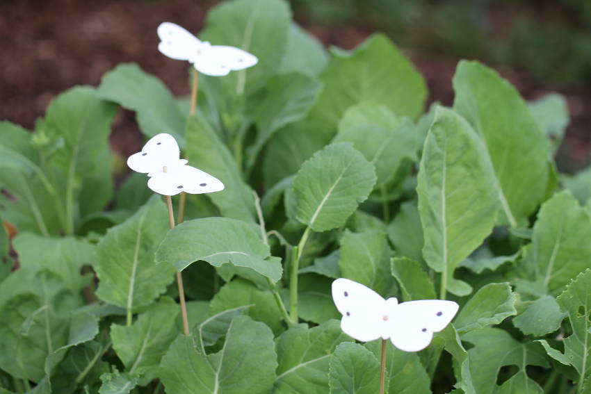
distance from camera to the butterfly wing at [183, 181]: 20.2 inches.
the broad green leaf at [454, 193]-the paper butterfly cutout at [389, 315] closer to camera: The paper butterfly cutout.
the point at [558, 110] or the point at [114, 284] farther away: The point at [558, 110].
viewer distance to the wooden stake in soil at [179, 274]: 21.8 inches.
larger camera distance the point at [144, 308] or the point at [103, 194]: The point at [103, 194].
